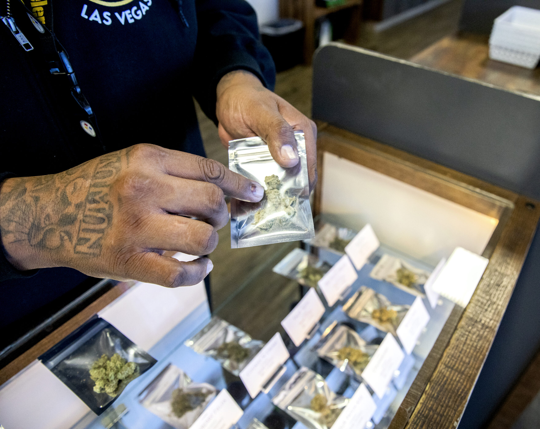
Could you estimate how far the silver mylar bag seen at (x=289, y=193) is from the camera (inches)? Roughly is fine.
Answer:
19 inches
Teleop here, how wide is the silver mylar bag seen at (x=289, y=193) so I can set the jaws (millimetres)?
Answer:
74 millimetres
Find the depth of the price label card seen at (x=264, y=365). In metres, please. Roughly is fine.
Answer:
0.60 metres
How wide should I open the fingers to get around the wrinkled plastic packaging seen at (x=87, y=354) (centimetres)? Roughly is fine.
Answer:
9 centimetres
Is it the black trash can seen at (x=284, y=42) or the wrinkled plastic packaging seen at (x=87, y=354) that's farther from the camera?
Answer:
the black trash can
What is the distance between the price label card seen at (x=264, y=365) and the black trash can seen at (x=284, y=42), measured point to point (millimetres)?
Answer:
1640 millimetres
